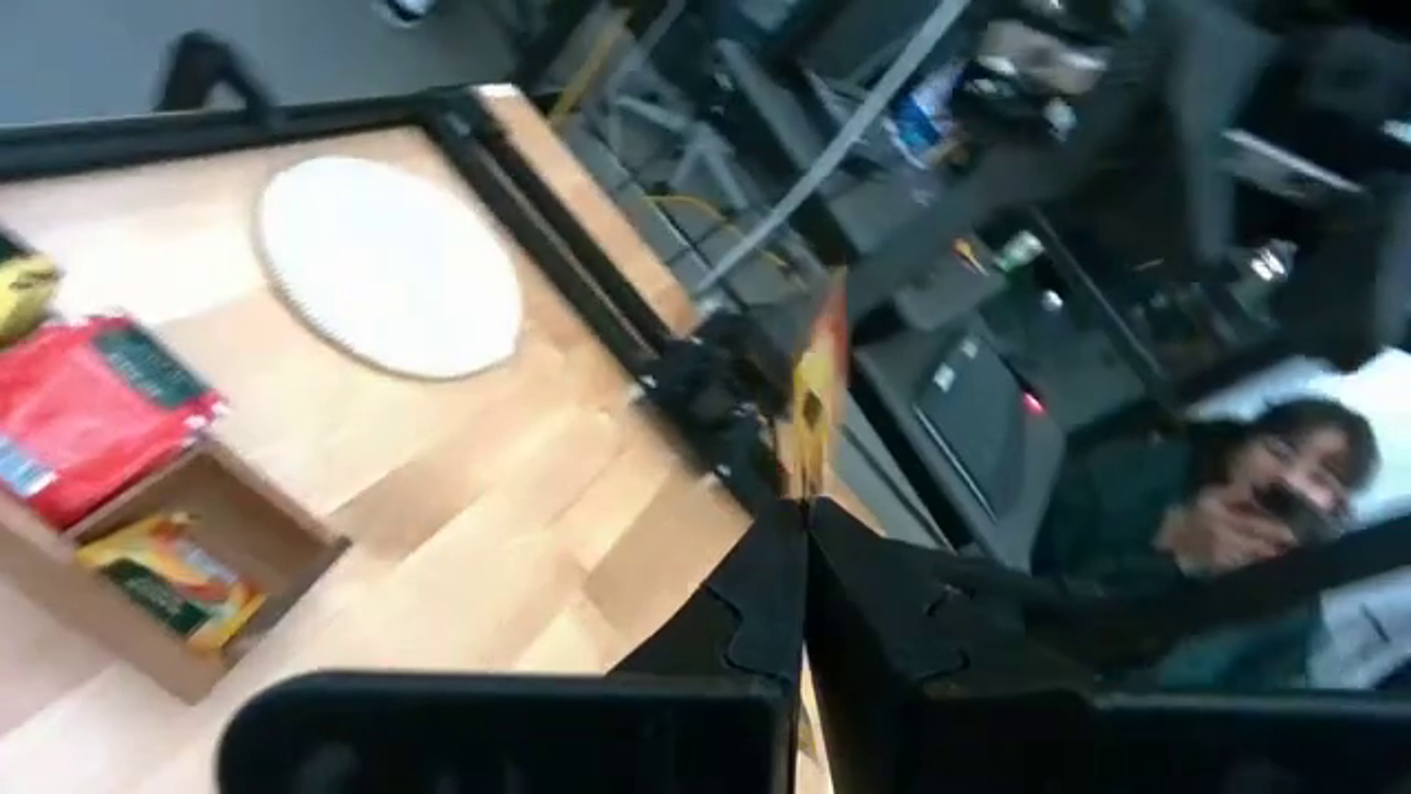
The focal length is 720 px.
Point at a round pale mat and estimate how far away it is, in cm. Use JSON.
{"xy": [389, 263], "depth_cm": 52.0}
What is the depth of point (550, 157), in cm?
73.7
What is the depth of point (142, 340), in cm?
31.9
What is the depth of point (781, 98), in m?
0.934
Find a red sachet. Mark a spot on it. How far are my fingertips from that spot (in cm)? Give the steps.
Where the fingertips would meet: at (778, 528), depth ≈ 11.0 cm
Red sachet: at (100, 409), depth ≈ 30.2 cm
Forward = object depth - fingertip depth = 30.2 - 11.0 = 19.2 cm
Right of the fingertips ≈ -27.2 cm
Down from the fingertips ≈ -1.7 cm
Distance = √(forward² + right² + down²) = √(19.2² + (-27.2)² + (-1.7)²) = 33.3 cm
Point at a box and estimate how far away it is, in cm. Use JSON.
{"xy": [261, 530], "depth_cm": 35.1}
